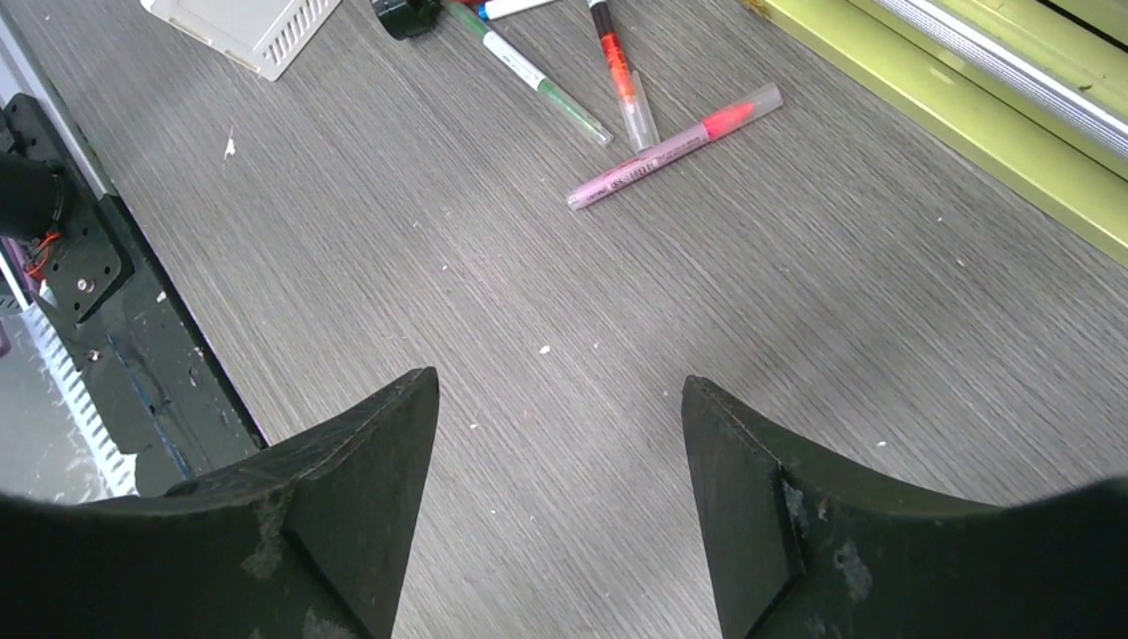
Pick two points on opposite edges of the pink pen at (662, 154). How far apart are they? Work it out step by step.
Real span ≈ 11.9 cm
Edges: (569, 205), (779, 92)
Span in pixels = √((779 - 569)² + (205 - 92)²) = 238 px
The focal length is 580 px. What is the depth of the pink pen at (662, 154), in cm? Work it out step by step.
Distance = focal length × real span / span in pixels = 580 × 11.9 / 238 = 29.0 cm
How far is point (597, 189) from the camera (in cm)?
30.9
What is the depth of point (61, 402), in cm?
43.9
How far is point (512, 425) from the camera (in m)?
0.33
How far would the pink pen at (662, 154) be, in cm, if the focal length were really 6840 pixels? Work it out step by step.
Distance = focal length × real span / span in pixels = 6840 × 11.9 / 238 = 342.0 cm
